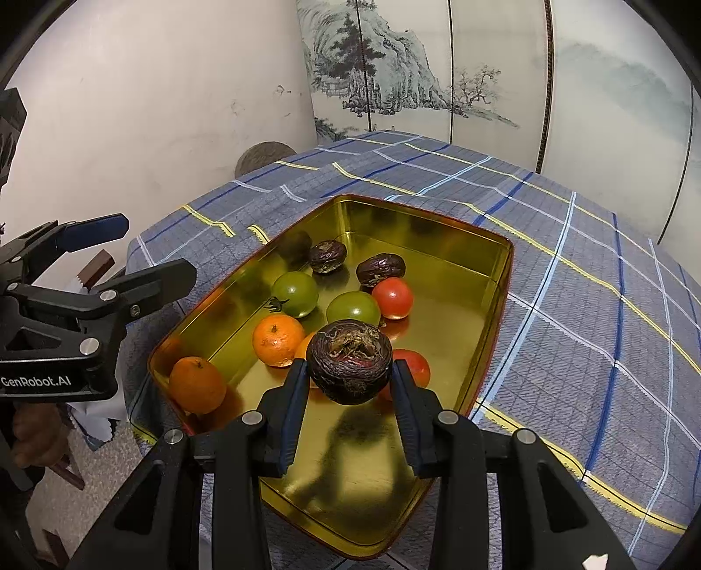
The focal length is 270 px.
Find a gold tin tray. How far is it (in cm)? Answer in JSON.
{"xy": [351, 491], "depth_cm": 12.4}
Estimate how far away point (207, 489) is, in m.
0.121
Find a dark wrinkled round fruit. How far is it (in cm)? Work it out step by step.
Position in the image: (327, 256)
Opposite edges: (310, 264), (345, 247)
Size in the image = √((345 − 310)² + (264 − 247)²) = 39 px
Real size ≈ 3.5 cm
Distance = focal length × real size / size in the image = 270 × 3.5 / 39 = 24.2 cm
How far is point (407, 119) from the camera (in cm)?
109.2
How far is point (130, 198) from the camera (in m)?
1.060
